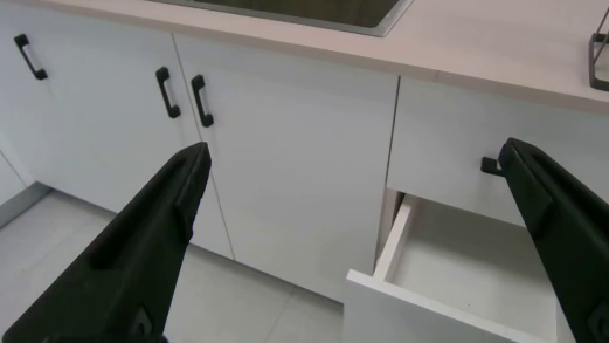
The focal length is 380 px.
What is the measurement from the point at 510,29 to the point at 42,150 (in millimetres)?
1152

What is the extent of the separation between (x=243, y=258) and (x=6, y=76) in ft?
2.254

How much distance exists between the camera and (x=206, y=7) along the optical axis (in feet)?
2.074

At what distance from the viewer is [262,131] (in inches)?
26.12

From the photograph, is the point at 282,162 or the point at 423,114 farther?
the point at 282,162

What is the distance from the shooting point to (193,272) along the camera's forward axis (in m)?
1.073

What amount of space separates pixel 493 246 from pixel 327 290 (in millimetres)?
385

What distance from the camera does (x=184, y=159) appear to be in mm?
119

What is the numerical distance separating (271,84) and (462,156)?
0.994 ft

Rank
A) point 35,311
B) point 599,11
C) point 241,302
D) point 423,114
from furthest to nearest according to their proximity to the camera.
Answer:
point 241,302, point 599,11, point 423,114, point 35,311

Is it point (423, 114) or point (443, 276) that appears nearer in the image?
point (423, 114)

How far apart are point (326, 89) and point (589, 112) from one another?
332 millimetres

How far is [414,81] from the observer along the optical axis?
0.487 m

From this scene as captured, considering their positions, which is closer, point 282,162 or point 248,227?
point 282,162

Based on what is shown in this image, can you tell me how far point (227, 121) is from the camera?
26.96 inches

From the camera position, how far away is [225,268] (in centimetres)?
107.4

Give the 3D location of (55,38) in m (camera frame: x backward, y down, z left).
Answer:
(-0.753, -0.253, 0.471)

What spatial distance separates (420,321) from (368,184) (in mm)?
235

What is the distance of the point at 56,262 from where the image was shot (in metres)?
1.123

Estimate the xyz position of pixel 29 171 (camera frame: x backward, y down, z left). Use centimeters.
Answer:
(-119.3, 0.1, 82.4)

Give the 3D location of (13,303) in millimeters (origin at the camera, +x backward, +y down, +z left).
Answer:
(-1048, 351, 769)

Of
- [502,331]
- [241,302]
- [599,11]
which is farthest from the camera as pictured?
[241,302]

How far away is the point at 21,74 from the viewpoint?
88.7 cm
